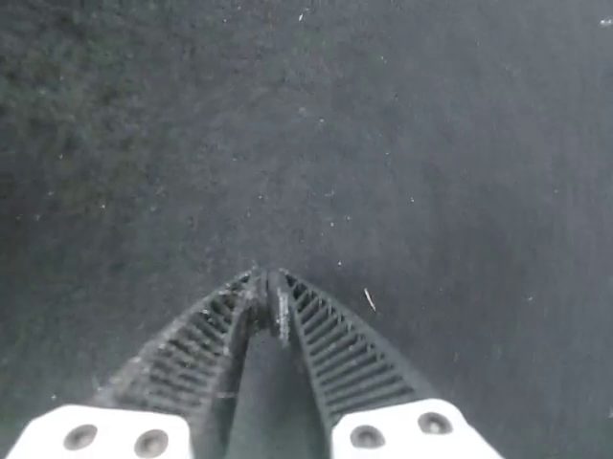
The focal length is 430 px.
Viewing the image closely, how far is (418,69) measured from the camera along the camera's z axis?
0.197 meters

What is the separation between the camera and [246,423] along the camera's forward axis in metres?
0.148

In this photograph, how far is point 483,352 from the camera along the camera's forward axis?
0.172 meters

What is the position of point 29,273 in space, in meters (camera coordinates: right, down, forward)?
(-0.090, 0.017, 0.145)

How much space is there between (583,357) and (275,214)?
0.140 meters

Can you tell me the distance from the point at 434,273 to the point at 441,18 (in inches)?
4.78

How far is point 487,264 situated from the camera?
0.181 meters

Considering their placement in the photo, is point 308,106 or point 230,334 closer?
point 230,334

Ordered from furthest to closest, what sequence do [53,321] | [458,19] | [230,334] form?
[458,19] > [53,321] > [230,334]

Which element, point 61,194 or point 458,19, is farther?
point 458,19

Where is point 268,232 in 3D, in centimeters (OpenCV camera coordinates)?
(-1.2, 0.4, 16.5)

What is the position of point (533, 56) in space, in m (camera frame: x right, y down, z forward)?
(0.112, -0.081, 0.212)

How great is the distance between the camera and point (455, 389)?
0.166m

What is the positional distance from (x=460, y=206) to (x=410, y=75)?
2.48 inches

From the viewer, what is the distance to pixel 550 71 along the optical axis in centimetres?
21.2

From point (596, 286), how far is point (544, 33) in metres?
0.125

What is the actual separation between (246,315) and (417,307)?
8.5 cm

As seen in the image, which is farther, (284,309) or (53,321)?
(53,321)

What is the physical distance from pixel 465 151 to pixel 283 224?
89 millimetres

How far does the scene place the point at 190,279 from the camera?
0.156m

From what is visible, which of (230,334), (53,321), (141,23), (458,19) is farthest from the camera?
(458,19)

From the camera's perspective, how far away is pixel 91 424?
0.070m

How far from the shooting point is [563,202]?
196 mm
